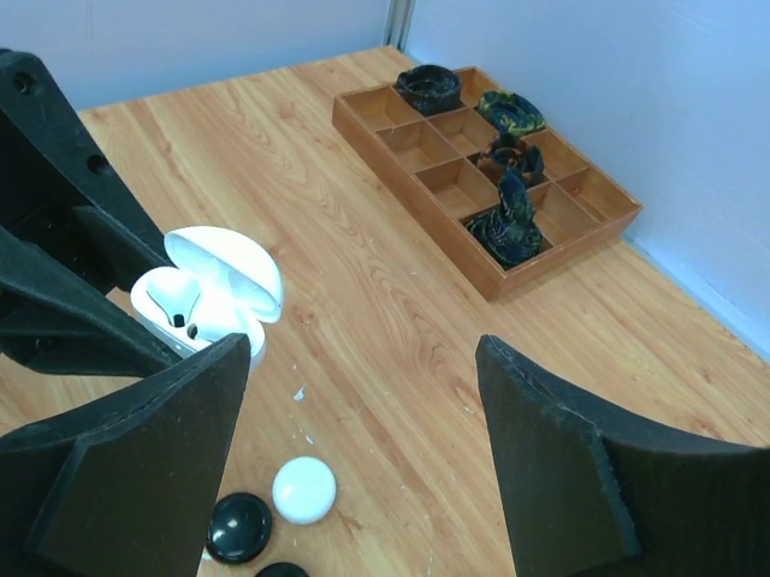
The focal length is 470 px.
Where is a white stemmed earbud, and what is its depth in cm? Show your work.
Location: (175, 291)
Edge pixels: (147, 284), (193, 306)
Size in pixels = sqrt((193 - 147)**2 + (306 - 284)**2) = 51 px
Real size ~ 1.7 cm
Depth = focal length * real size / size in pixels = 470 * 1.7 / 51 = 15.7 cm
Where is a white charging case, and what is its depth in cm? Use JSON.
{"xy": [229, 263], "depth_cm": 15.3}
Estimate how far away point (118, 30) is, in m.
0.585
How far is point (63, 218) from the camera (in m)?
0.187
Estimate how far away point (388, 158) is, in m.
0.583
